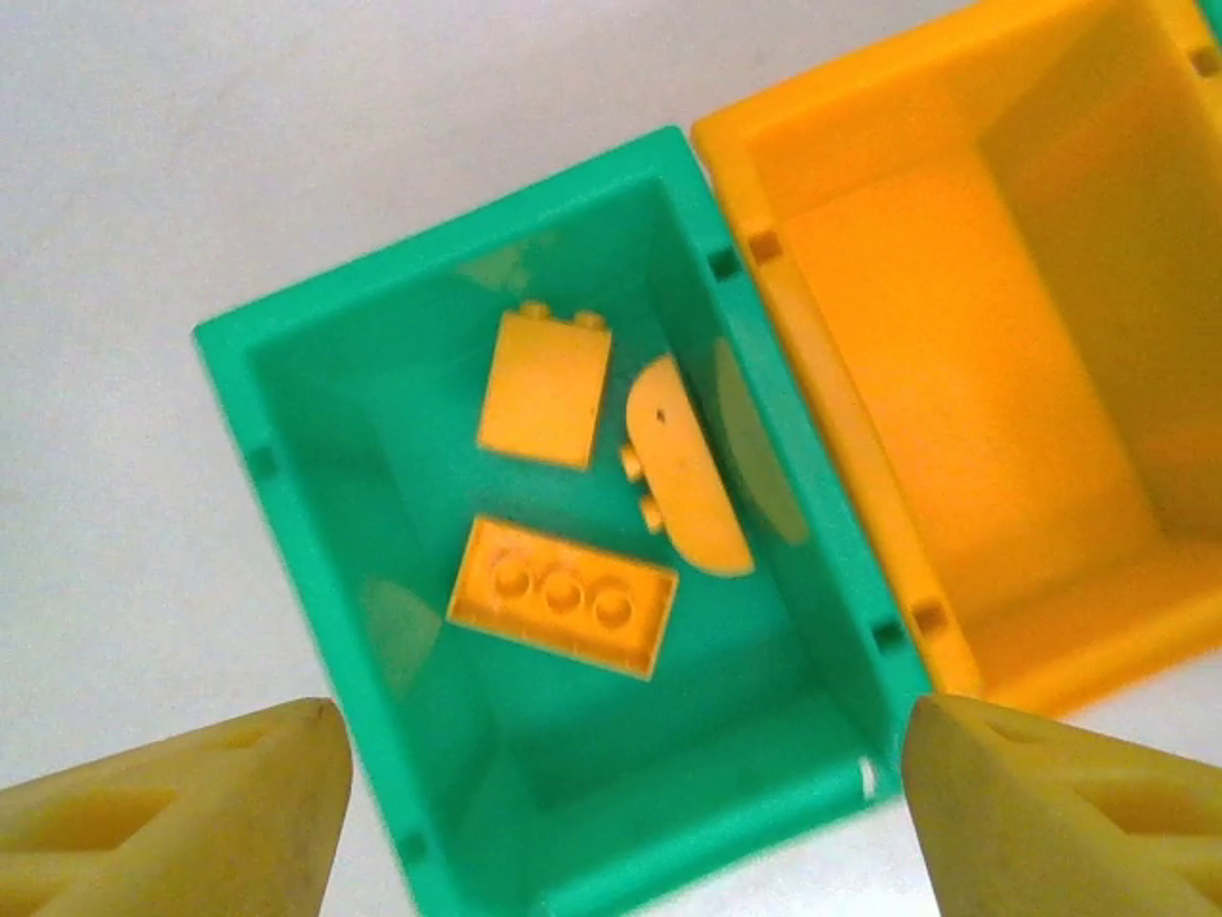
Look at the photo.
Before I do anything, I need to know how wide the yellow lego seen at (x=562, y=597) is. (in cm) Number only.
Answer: 3.2
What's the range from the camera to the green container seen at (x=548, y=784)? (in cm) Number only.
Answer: 23.4
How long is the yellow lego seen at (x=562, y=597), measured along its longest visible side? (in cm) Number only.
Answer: 6.4
